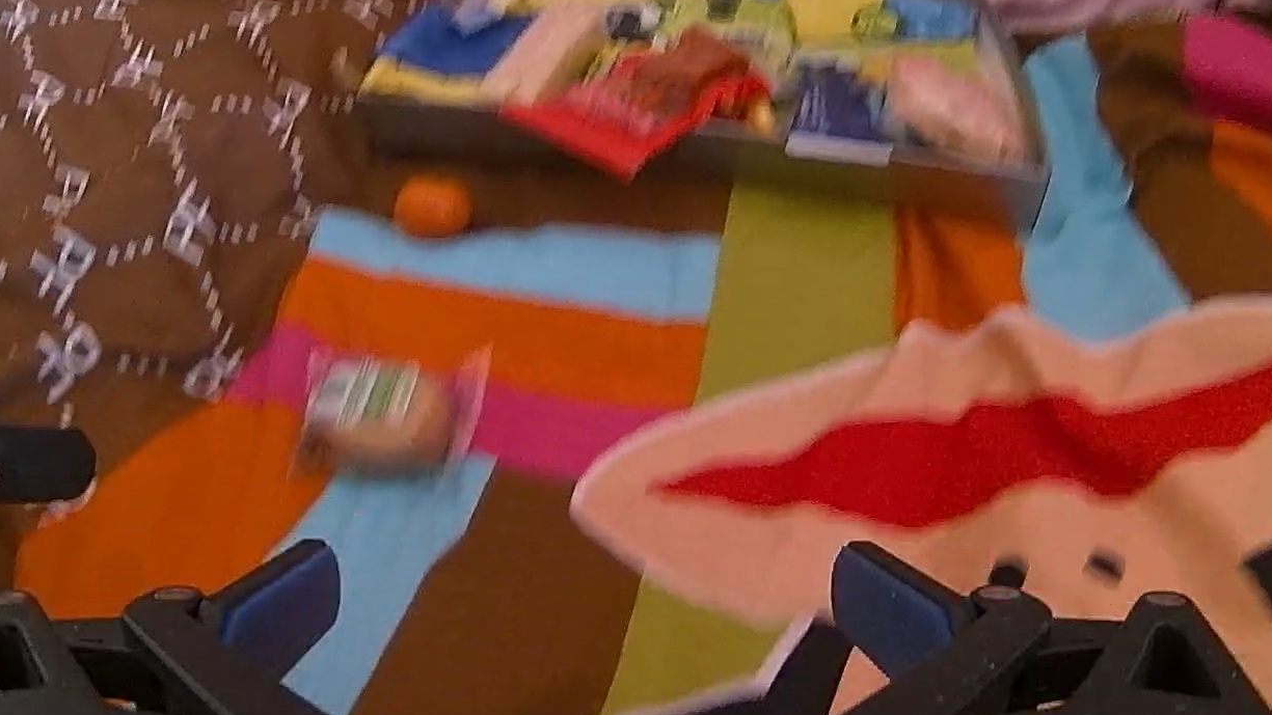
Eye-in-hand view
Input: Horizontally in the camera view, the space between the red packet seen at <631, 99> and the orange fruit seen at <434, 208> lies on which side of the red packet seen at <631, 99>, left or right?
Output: left
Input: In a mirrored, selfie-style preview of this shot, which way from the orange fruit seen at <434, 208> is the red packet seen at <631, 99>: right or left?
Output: left
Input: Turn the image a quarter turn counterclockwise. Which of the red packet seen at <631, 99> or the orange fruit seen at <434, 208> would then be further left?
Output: the red packet
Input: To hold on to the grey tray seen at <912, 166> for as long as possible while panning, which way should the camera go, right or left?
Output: right
